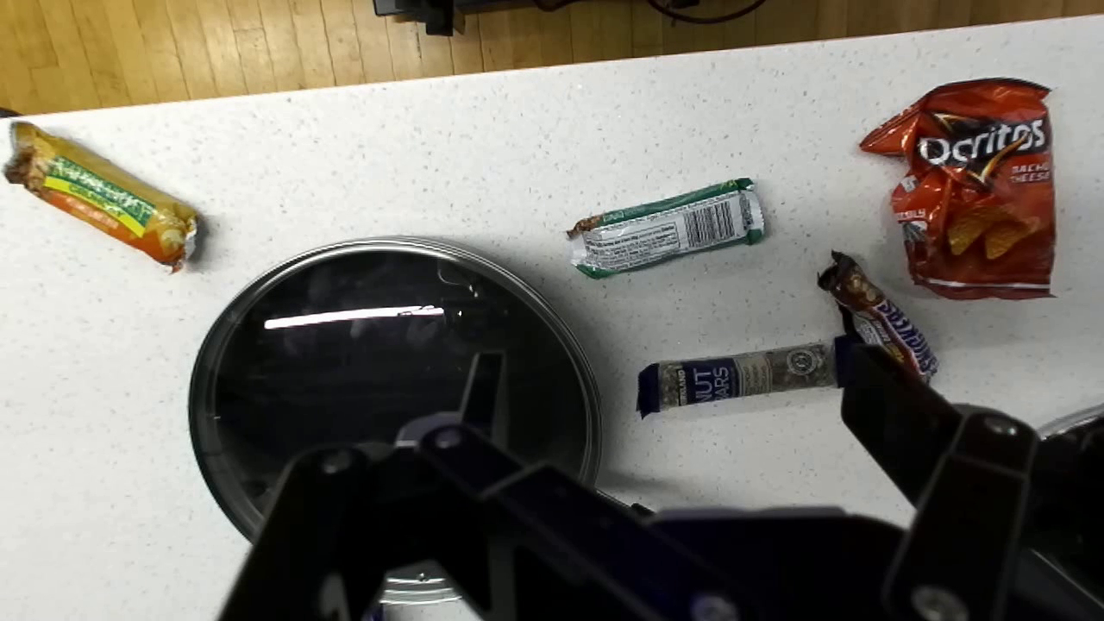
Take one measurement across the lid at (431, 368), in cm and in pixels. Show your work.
Actual span ≈ 26.4 cm
Edge pixels: (190, 408), (577, 345)
Span in the image = sqrt((577 - 190)^2 + (408 - 345)^2) = 392 px
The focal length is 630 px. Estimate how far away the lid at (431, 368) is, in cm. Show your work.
Depth = focal length * actual span / span in the image = 630 * 26.4 / 392 = 42.4 cm
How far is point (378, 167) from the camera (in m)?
0.434
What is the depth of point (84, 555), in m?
0.534
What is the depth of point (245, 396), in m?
0.464
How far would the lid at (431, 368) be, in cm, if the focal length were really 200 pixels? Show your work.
Depth = focal length * actual span / span in the image = 200 * 26.4 / 392 = 13.5 cm
